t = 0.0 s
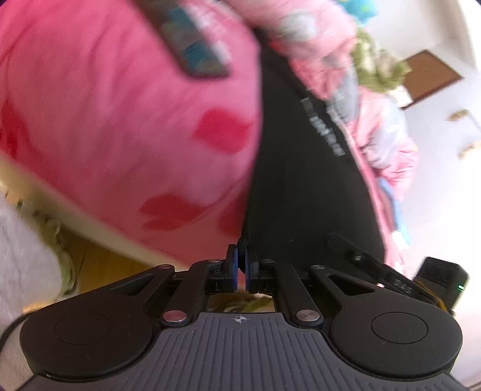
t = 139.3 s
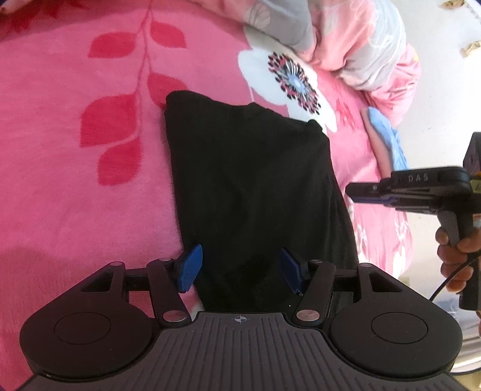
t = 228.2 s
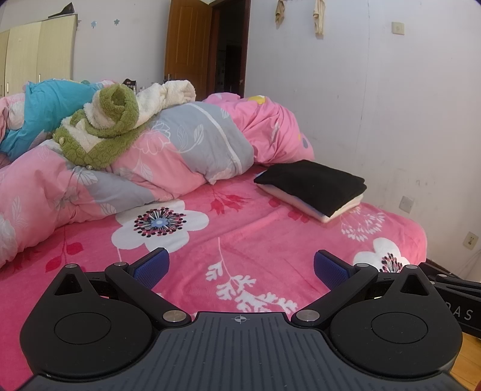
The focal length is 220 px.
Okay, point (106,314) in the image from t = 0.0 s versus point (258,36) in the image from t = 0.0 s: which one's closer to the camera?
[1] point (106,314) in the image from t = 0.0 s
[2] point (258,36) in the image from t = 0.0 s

[1]

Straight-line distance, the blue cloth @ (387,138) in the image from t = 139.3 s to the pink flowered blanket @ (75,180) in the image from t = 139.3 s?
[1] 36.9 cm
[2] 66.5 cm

[2]

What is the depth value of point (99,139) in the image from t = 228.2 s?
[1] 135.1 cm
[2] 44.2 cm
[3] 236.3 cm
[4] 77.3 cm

[2]

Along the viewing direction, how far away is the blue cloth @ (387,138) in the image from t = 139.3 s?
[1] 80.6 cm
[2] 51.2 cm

[2]

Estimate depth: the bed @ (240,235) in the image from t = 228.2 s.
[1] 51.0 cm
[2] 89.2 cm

[1]

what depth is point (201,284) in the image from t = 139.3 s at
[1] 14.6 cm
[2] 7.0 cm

[1]

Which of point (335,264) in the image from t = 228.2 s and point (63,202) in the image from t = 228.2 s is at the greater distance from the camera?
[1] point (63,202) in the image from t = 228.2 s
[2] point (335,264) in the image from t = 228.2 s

[1]

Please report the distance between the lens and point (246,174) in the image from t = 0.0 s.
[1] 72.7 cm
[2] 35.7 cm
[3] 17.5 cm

[3]

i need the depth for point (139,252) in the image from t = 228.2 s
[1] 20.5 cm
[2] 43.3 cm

[2]

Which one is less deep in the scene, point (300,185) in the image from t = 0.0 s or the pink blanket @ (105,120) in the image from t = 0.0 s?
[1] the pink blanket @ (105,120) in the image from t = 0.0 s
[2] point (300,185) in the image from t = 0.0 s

[1]

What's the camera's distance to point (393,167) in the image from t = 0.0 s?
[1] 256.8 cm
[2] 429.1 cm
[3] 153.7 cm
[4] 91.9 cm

[4]

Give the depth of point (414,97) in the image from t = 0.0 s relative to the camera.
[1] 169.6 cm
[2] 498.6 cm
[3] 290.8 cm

[1]

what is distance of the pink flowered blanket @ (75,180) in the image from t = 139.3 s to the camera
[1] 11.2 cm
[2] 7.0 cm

[1]

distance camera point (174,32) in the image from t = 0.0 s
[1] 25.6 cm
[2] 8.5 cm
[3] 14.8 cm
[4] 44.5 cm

[3]

